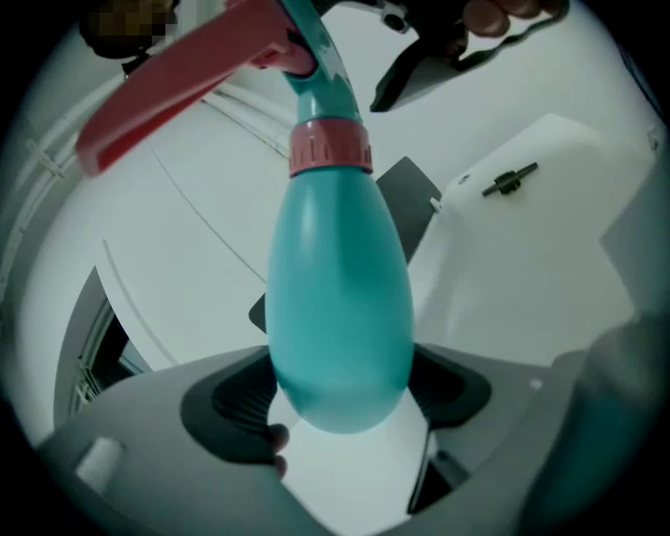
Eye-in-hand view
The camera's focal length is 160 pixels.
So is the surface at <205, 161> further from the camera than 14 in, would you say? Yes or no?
Yes
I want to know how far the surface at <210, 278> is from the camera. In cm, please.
~47.9 cm
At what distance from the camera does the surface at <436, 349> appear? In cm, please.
~6.1 cm
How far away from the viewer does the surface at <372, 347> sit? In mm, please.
~51 mm
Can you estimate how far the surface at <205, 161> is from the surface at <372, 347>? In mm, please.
~1008 mm
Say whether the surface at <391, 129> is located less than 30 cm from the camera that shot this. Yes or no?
No
